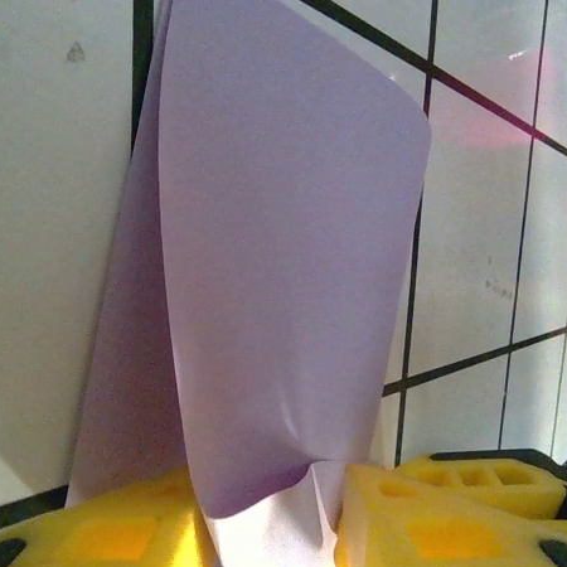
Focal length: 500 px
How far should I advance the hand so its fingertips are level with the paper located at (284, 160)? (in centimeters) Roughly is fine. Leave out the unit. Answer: 4
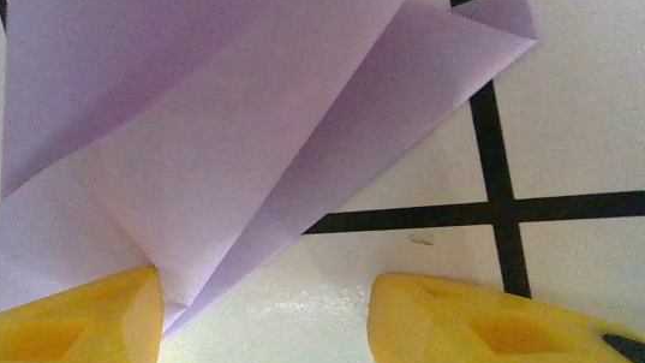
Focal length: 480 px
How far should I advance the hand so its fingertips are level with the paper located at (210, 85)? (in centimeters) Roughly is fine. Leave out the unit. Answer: 1
